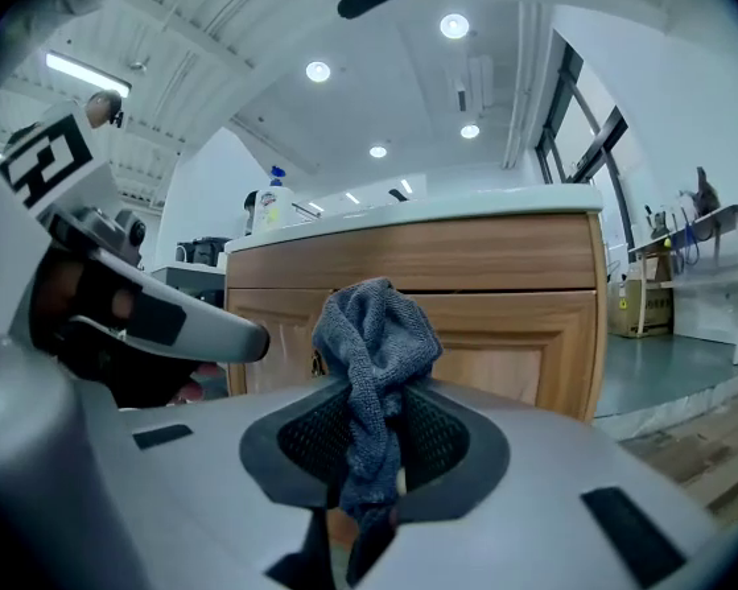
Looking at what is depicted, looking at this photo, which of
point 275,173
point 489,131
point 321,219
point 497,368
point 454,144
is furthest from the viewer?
point 454,144

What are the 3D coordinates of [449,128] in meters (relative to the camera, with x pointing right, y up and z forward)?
(2.207, 4.658, 4.239)

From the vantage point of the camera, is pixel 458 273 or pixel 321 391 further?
pixel 458 273

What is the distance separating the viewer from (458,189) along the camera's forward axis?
17.972ft

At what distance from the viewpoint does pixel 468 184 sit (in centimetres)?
532.4

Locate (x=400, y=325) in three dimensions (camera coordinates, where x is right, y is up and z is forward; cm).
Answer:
(1.6, -1.6, 10.3)

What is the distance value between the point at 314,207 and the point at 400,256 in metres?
7.36

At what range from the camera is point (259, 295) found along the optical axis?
31.4 centimetres

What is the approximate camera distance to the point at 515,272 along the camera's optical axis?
0.504 ft

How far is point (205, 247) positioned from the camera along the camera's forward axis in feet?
7.30

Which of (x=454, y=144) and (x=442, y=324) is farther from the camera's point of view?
(x=454, y=144)

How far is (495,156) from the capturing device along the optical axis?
188.54 inches

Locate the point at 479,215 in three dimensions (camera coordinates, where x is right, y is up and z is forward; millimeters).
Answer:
(106, 76, 166)

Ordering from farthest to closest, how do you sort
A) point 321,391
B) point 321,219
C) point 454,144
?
1. point 454,144
2. point 321,219
3. point 321,391

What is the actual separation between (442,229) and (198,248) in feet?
10.56

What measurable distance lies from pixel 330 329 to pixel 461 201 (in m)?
0.17

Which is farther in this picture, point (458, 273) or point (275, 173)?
point (275, 173)

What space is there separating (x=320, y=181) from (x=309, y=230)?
7.44 m

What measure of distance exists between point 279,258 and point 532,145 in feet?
22.45

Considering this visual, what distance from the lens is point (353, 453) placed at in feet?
0.29

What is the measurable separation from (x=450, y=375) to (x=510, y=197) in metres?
0.18

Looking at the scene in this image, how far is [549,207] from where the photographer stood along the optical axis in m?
0.13

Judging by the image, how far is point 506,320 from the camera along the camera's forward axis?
15.6 centimetres
